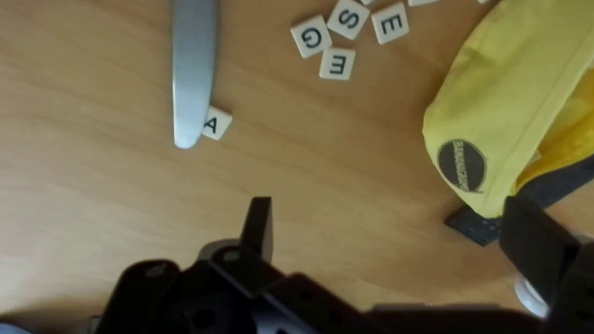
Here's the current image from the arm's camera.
### Depth reading at the knife at x=195, y=44?
about 227 mm

### Report the depth value at the yellow pouch at x=493, y=90.
about 242 mm

### Distance, the black remote at x=475, y=228 to the knife at x=195, y=44?
about 266 mm

### Camera-to-black remote at x=475, y=228 range?
about 353 mm

### From the camera, how far is point x=295, y=97?
about 261 mm

### Need the closer of point x=488, y=75 and point x=430, y=280 to the camera.
point x=488, y=75

### Quick one: how much further out is point x=55, y=89 than point x=288, y=279?
about 138 mm

### For this photo, is point x=395, y=215 or point x=173, y=128 closer to the camera?
point x=173, y=128

